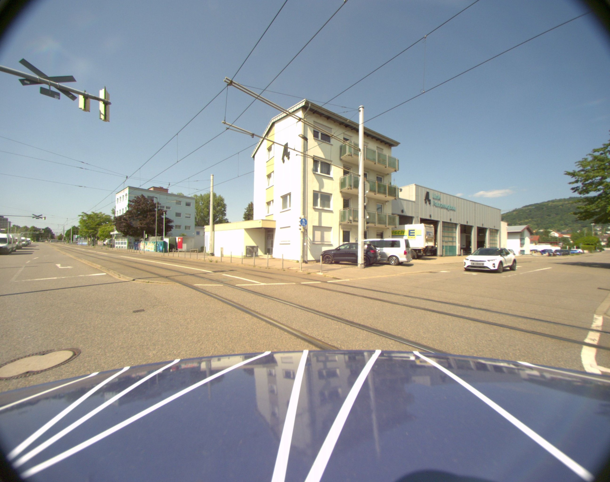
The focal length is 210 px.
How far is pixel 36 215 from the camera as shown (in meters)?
40.8

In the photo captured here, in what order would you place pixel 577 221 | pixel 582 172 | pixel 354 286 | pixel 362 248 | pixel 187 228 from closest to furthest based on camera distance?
pixel 354 286 → pixel 362 248 → pixel 582 172 → pixel 577 221 → pixel 187 228

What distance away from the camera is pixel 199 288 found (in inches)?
307

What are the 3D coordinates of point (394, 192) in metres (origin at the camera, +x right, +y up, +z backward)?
(8.31, 4.81, -20.26)

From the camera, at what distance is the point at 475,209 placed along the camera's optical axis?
34019 mm

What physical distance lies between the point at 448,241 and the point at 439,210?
5.00 metres

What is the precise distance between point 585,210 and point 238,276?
26.8 meters

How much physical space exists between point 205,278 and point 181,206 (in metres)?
57.2

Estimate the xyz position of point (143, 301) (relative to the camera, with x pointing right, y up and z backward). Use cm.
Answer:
(-470, -168, -619)

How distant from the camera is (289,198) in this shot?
17808 millimetres

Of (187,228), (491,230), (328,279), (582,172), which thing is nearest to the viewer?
(328,279)

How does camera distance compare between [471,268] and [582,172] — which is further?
[582,172]

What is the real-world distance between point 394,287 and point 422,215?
20627 millimetres

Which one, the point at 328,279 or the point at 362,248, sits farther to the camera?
the point at 362,248

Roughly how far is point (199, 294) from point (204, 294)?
0.55 ft

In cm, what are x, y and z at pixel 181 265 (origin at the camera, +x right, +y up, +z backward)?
(-923, -161, -1579)

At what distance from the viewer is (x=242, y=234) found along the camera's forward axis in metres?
20.6

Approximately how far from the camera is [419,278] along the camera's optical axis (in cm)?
1120

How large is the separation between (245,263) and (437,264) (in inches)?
638

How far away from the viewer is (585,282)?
35.0ft

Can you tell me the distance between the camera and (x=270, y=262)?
1757cm

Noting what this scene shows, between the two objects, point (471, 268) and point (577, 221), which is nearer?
point (471, 268)

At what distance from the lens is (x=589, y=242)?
77634 millimetres
